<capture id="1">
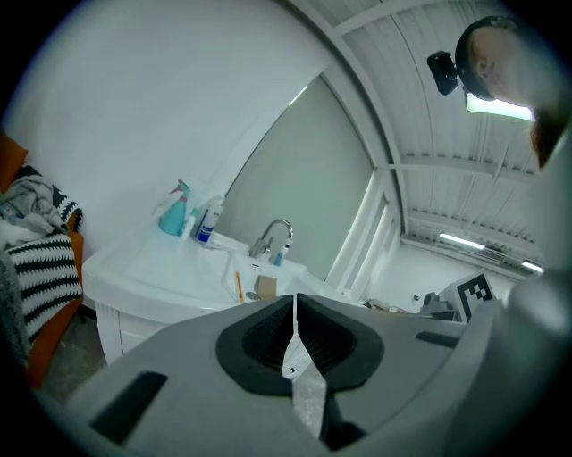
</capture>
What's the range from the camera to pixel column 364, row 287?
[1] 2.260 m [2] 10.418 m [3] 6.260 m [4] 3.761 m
1
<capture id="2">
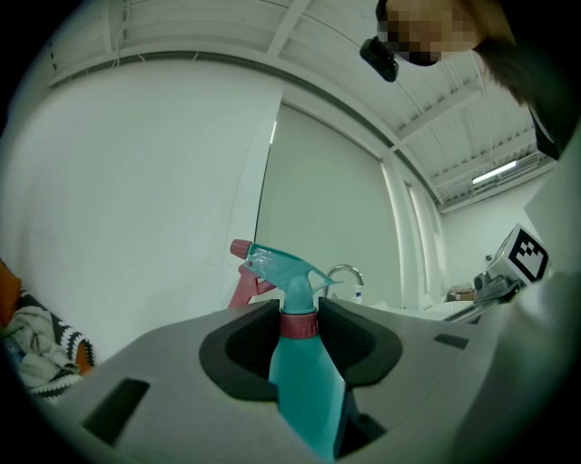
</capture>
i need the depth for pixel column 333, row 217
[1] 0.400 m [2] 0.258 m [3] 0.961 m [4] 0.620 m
3
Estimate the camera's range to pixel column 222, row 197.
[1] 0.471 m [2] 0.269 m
1
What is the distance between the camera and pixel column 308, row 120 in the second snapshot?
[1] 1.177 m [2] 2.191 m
1
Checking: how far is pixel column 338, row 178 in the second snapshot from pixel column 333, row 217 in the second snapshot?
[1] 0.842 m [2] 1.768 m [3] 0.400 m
3
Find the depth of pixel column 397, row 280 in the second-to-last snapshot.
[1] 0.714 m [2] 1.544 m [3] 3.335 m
3
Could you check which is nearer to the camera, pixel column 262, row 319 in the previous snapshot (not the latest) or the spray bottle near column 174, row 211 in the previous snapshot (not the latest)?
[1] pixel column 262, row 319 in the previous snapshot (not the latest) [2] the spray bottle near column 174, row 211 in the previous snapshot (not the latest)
1
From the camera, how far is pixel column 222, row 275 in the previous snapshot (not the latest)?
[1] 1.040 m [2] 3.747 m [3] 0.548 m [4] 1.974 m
3
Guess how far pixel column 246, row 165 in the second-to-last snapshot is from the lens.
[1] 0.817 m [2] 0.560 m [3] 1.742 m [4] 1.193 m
1
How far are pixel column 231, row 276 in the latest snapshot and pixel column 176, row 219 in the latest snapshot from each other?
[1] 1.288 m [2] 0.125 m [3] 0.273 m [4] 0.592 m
3
